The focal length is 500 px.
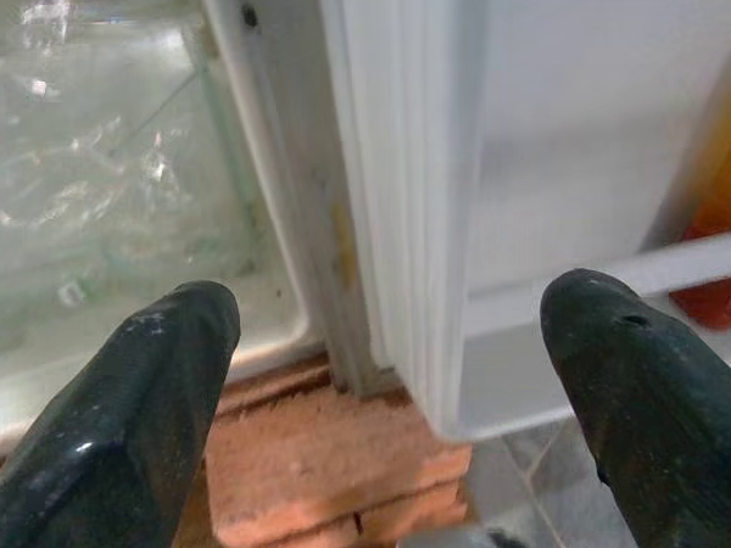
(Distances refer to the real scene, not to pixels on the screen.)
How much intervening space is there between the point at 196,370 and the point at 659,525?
0.231ft

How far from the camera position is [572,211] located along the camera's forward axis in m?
0.291

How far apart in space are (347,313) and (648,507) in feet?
0.822

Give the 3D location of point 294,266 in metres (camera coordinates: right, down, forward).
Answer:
(-0.041, -0.004, 0.282)

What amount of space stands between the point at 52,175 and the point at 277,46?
24.2cm

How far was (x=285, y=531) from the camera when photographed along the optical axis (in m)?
0.395

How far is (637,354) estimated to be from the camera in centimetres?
6.9

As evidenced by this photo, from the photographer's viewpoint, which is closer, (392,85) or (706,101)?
(392,85)

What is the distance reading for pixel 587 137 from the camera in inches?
10.13

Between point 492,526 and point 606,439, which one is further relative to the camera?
point 492,526

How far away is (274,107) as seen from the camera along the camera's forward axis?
20.8 cm

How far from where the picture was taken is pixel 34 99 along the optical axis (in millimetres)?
307

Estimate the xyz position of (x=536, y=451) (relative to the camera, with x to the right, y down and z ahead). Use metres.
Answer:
(0.205, 0.214, 0.598)

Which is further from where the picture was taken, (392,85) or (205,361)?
(392,85)

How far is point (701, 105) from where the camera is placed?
259 mm

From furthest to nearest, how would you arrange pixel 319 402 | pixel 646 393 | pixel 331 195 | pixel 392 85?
pixel 319 402
pixel 331 195
pixel 392 85
pixel 646 393

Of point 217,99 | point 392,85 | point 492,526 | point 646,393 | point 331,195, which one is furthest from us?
point 492,526

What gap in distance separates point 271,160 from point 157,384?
0.177 m

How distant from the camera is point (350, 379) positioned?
37.5cm

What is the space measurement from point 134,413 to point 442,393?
0.201 m

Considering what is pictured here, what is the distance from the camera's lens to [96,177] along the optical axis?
0.355 m

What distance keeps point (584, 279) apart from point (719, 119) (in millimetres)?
245

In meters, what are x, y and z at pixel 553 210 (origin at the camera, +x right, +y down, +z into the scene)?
(0.108, -0.037, 0.287)
